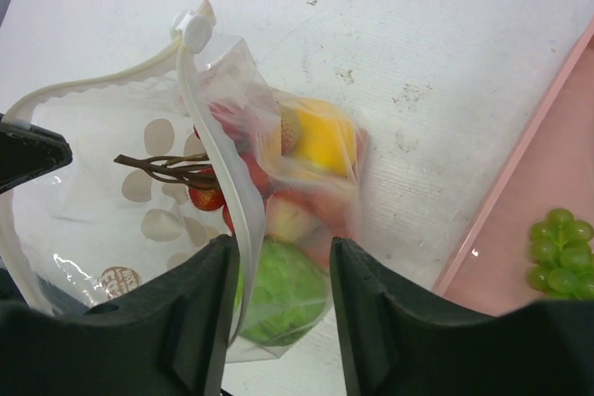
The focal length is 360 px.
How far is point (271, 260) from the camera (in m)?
0.226
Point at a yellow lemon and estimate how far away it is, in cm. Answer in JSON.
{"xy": [325, 146], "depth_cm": 26.7}
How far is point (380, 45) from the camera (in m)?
0.364
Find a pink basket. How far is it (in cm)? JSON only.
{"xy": [563, 171], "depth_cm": 30.5}
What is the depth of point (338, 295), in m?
0.126
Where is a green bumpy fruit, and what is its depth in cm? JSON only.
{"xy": [291, 290], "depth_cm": 22.1}
